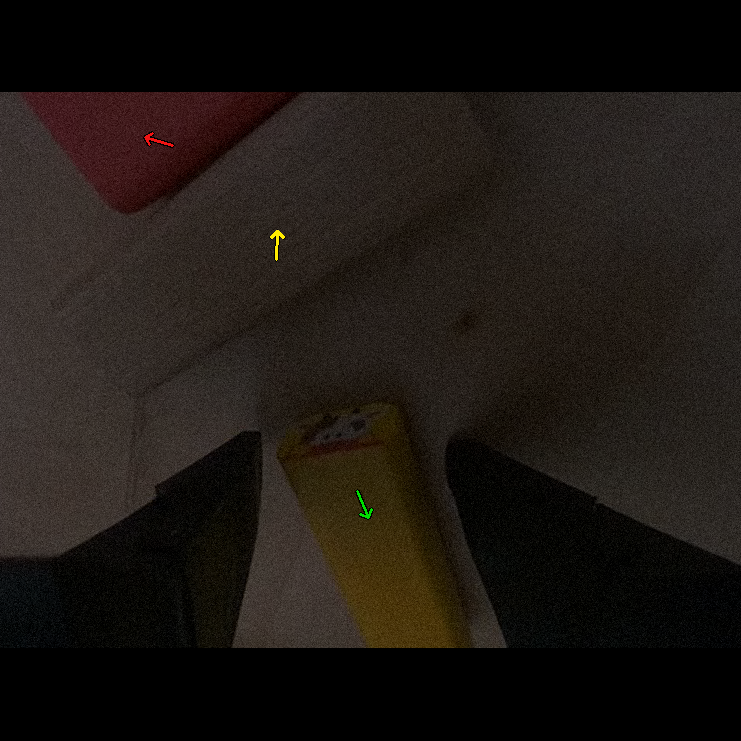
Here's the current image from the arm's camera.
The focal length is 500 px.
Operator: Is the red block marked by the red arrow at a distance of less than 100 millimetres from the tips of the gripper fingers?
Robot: Yes.
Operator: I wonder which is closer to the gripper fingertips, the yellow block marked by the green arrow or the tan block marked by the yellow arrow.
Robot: The yellow block.
